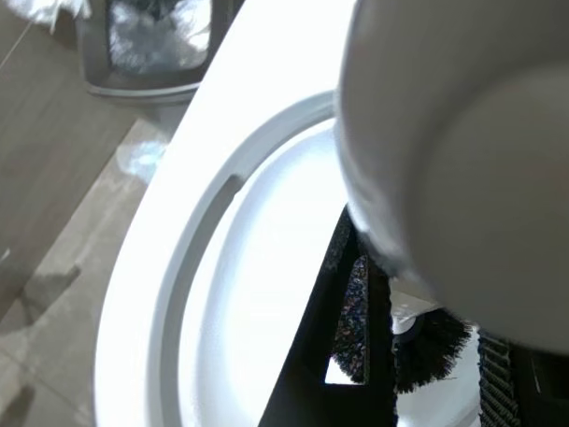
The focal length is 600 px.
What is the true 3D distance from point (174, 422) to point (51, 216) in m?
0.548 metres
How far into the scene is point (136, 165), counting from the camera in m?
1.008 metres
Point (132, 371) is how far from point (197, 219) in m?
0.134 metres
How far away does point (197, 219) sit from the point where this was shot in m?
0.529 metres
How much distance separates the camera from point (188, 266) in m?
0.551 metres
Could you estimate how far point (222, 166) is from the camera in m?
0.520 metres
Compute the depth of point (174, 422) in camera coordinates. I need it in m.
0.535 metres
